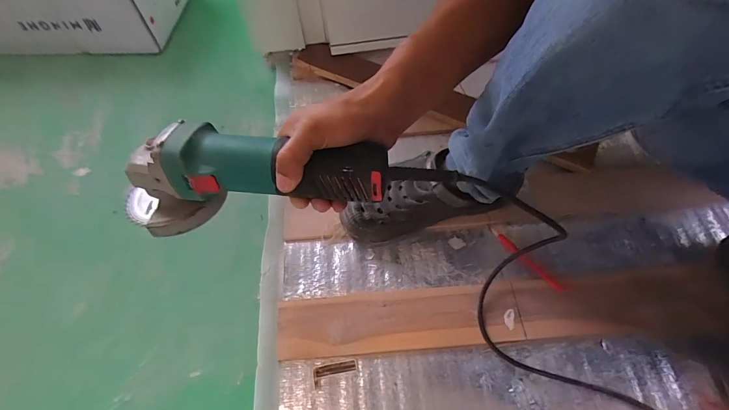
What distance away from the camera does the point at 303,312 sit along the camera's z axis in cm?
52.7

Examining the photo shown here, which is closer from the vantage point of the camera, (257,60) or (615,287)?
(615,287)

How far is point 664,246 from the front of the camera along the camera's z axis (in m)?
0.56

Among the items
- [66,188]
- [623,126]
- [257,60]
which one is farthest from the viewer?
[257,60]

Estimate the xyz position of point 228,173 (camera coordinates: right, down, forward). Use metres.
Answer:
(-0.127, -0.030, 0.342)

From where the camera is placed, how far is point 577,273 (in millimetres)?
540

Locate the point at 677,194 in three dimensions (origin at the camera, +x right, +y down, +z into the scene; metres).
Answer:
(0.472, -0.016, 0.548)

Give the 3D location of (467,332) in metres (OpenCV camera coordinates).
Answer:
(0.143, 0.178, 0.506)

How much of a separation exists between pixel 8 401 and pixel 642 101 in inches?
32.14

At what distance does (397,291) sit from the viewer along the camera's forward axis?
1.761ft

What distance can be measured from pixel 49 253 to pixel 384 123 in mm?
581

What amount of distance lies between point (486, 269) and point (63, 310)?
0.66 meters

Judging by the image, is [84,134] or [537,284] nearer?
[537,284]

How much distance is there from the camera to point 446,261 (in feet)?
1.85

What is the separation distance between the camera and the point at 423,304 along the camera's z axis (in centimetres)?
52.0

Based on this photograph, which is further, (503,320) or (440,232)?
(440,232)

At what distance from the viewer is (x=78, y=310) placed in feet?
1.88

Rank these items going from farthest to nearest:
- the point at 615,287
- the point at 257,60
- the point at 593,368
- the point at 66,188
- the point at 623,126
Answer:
the point at 257,60 → the point at 66,188 → the point at 615,287 → the point at 593,368 → the point at 623,126

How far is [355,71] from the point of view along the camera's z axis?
757mm

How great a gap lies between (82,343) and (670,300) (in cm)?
87.3

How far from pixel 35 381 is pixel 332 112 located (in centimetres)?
60.6

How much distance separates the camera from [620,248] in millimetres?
561

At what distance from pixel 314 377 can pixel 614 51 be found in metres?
0.47
